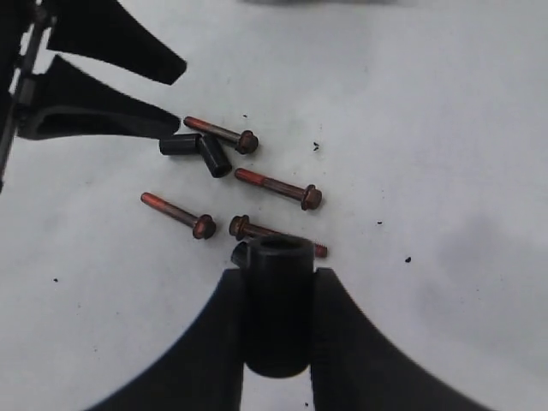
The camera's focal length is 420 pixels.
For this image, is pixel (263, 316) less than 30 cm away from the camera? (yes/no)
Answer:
Yes
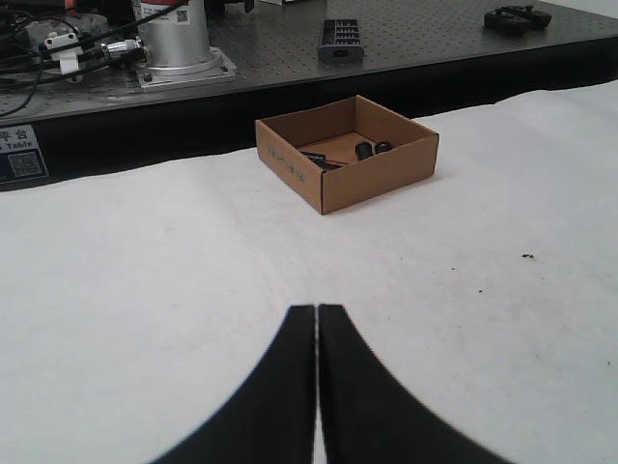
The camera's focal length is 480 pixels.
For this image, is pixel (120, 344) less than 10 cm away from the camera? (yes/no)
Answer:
No
